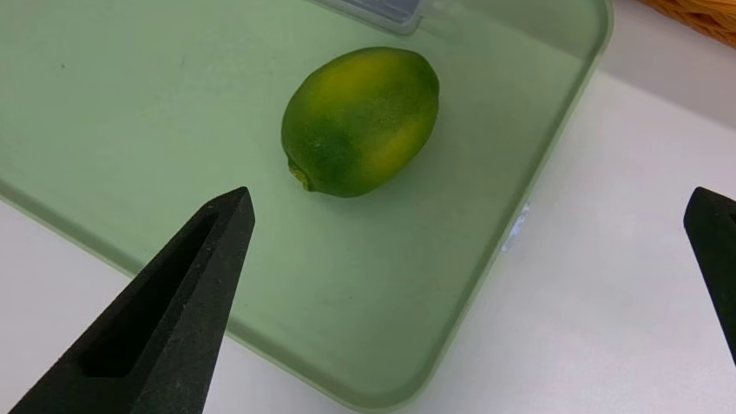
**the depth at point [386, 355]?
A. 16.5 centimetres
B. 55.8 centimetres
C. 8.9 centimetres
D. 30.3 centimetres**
D

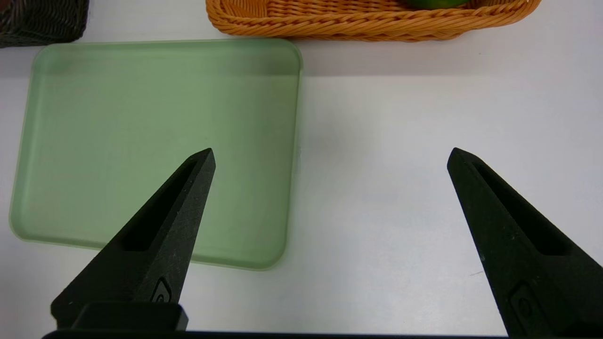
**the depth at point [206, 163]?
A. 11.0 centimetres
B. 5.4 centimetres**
A

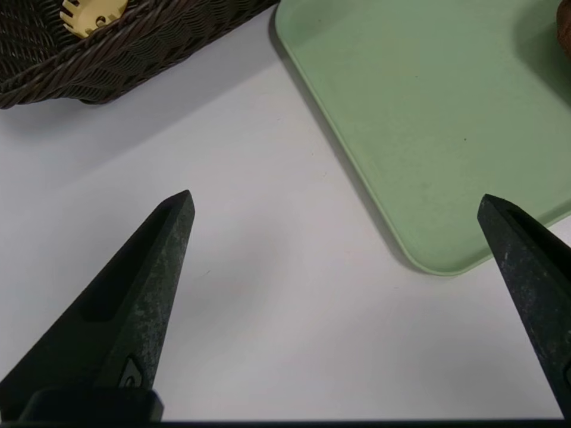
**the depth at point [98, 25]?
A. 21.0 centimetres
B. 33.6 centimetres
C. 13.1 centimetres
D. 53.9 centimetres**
B

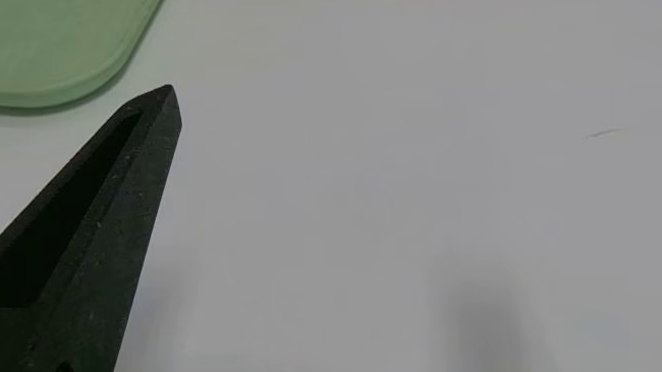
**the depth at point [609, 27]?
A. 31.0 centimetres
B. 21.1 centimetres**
A

